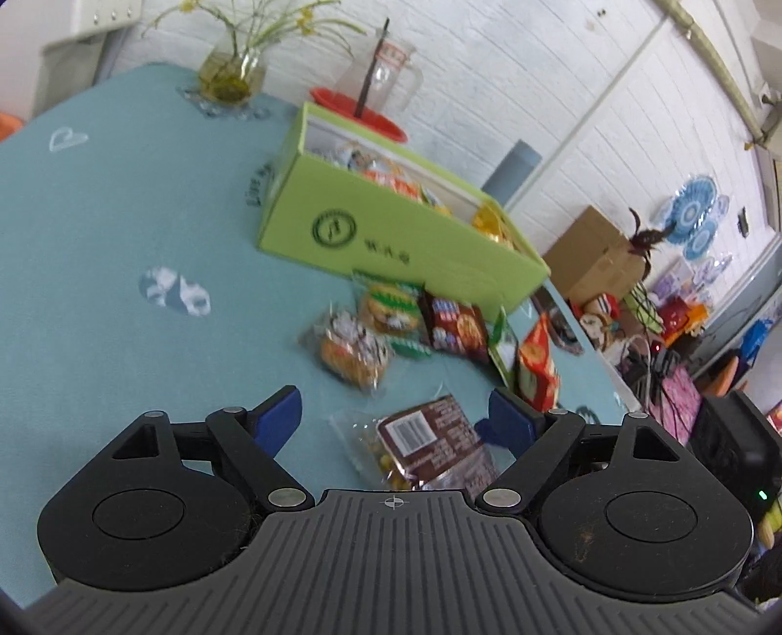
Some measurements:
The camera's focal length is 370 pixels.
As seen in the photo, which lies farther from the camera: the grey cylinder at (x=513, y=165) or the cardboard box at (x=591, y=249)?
The cardboard box

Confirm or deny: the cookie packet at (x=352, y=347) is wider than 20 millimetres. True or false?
True

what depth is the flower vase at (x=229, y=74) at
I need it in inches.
16.5 inches

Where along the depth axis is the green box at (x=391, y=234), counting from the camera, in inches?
11.6 inches

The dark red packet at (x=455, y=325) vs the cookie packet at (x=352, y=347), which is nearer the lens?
The cookie packet

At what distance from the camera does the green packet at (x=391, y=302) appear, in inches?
11.6 inches

